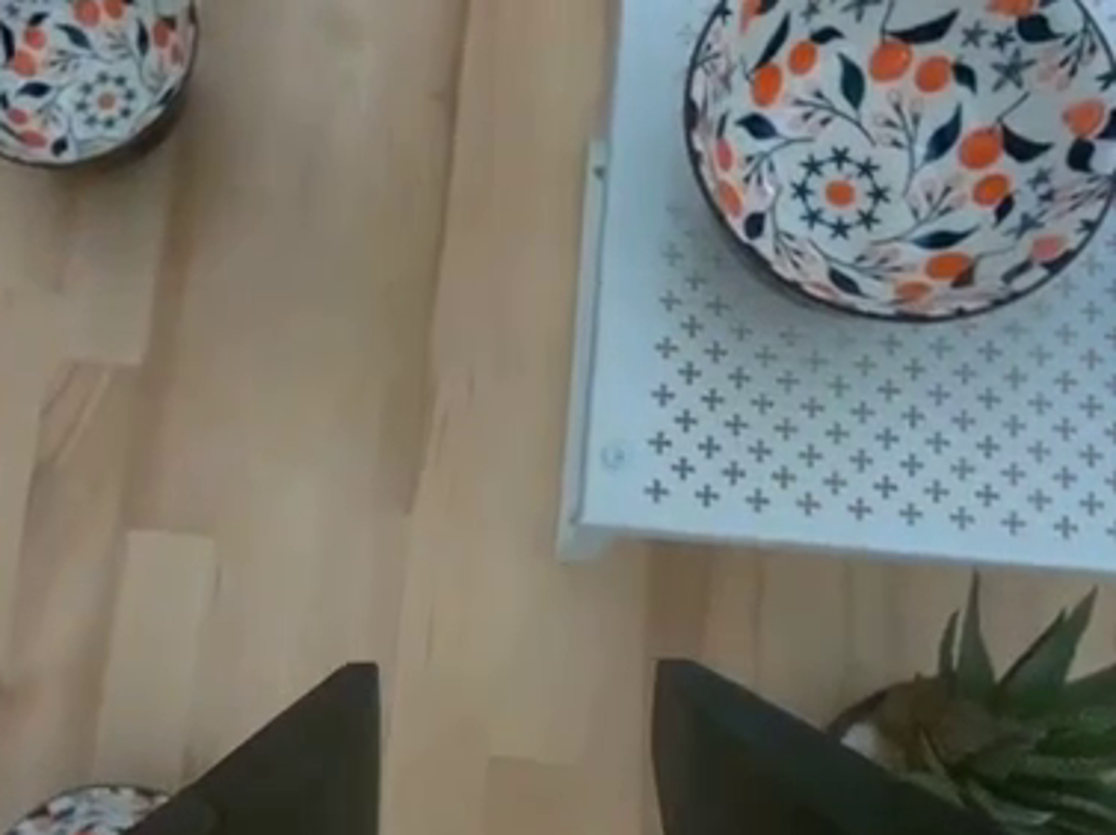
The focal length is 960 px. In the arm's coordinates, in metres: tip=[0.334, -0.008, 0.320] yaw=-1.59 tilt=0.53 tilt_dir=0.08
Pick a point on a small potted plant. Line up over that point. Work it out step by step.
Small potted plant: at (1016, 741)
Where the gripper would land: (501, 701)
Error right in the image: about 0.175 m
Error up in the image: about -0.014 m
Image right, in the arm's axes = (cos(yaw), sin(yaw)) = (cos(-1.59), sin(-1.59)) = (-0.019, -1.000)
Image up, in the arm's axes = (-sin(yaw), cos(yaw)) = (1.000, -0.019)
Move = error right * image right + error up * image up = 0.175 * (-0.019, -1.000) + (-0.014) * (1.000, -0.019) = (-0.017, -0.175) m
Target = tip + move = (0.334, -0.008) + (-0.017, -0.175) = (0.317, -0.183) m
Length of the move = sqrt((-0.017)^2 + (-0.175)^2) = 0.176 m
Lined up before the move (within 0.02 m)? 0.176 >= 0.02, so no
